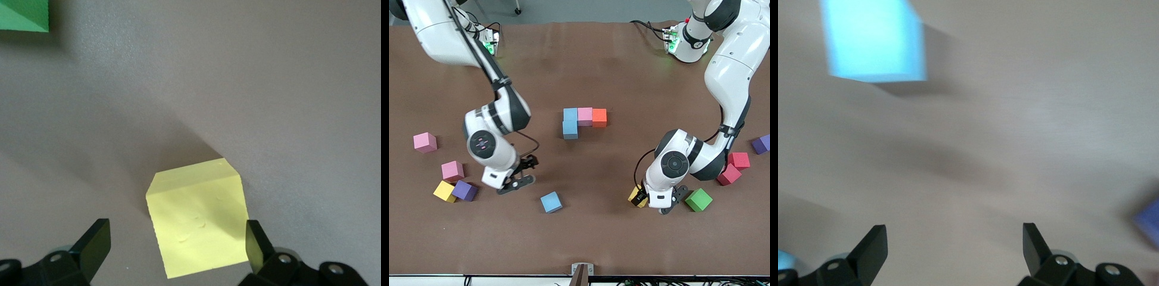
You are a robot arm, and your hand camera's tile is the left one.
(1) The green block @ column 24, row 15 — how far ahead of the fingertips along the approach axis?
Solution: 0.4 in
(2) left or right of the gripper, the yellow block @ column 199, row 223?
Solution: right
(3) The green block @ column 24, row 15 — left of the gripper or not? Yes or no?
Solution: yes
